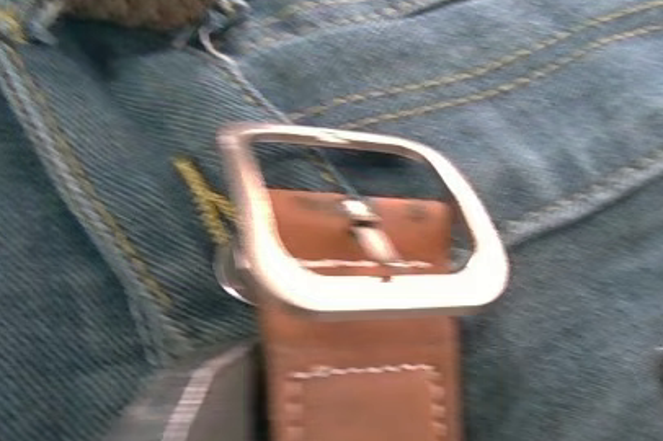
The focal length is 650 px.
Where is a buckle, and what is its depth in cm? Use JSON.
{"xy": [459, 293], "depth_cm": 10.2}
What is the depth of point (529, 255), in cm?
12.7
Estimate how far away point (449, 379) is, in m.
0.10
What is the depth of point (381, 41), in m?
0.14
